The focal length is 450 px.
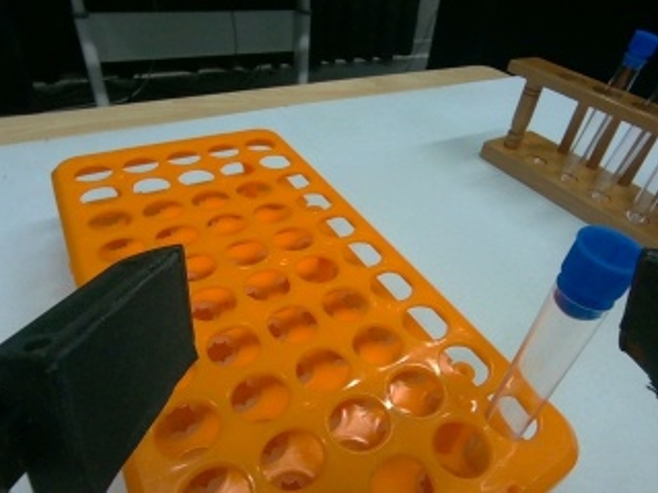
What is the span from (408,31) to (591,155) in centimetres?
252.2

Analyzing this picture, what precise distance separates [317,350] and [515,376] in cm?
6.6

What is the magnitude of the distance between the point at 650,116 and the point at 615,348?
6.07 inches

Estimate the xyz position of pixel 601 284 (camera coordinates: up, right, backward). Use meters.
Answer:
(-0.009, 0.062, -0.096)

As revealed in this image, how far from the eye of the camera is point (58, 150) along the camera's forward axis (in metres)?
0.34

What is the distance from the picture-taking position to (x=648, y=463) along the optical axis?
18.0cm

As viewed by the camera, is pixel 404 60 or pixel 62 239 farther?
pixel 404 60

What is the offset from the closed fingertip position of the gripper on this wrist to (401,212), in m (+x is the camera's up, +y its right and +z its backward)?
(0.032, 0.033, -0.202)

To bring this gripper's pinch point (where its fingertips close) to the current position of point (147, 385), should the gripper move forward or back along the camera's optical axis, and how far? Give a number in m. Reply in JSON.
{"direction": "back", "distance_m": 0.039}

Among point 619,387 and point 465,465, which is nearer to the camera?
point 465,465

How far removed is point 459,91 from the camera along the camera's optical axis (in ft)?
1.72

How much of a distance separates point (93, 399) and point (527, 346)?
0.11m

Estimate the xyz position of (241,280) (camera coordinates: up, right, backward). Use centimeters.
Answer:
(-1.4, -3.4, -18.1)

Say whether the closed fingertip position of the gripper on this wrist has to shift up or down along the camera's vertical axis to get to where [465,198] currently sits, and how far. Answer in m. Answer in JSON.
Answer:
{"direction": "up", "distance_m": 0.045}

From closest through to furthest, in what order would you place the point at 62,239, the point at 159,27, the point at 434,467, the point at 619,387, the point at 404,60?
the point at 434,467 < the point at 619,387 < the point at 62,239 < the point at 159,27 < the point at 404,60

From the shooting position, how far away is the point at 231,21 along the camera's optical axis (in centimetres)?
165.9

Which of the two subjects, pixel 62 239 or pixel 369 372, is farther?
pixel 62 239

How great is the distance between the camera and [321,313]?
0.556 feet

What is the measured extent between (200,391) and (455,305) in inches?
6.03

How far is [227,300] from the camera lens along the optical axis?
175 millimetres

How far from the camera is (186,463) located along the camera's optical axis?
12.5 cm

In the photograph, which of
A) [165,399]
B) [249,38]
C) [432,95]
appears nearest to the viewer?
[165,399]

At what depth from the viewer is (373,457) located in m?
0.13

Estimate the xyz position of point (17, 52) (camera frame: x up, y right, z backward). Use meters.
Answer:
(0.563, -0.898, -1.360)

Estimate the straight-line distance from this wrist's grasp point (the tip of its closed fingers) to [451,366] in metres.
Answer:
0.06

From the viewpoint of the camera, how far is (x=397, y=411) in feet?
0.46

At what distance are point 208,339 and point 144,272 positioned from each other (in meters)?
0.09
